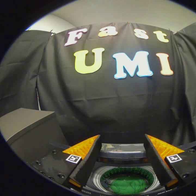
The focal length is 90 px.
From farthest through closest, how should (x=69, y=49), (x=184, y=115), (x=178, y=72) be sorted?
(x=69, y=49)
(x=178, y=72)
(x=184, y=115)

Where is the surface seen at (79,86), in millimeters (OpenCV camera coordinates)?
(-192, -131, 881)

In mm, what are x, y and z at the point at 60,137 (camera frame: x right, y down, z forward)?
(-167, 175, 311)

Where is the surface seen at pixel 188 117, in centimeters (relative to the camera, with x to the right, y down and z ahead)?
(79.7, 20.2, 48.1)

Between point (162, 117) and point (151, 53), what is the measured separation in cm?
78.2

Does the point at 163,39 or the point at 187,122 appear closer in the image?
the point at 187,122

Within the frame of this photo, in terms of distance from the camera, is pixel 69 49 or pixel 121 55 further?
pixel 69 49

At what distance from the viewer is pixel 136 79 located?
73.8cm

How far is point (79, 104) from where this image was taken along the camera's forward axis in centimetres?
88.8

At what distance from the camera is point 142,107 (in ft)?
2.42

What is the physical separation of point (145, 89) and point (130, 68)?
26.6 cm

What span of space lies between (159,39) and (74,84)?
45.67 inches

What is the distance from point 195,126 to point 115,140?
0.82 meters

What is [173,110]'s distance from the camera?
2.184ft

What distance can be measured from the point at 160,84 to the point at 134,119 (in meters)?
0.47

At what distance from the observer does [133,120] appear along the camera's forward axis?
0.77 meters

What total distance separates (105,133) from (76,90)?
0.57m

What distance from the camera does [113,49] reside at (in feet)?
2.60

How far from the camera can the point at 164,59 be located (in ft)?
2.12

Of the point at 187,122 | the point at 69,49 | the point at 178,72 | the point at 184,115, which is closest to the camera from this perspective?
the point at 187,122

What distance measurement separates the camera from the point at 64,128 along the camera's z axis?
94.7 centimetres

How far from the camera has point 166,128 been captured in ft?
2.30

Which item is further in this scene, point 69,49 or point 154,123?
point 69,49
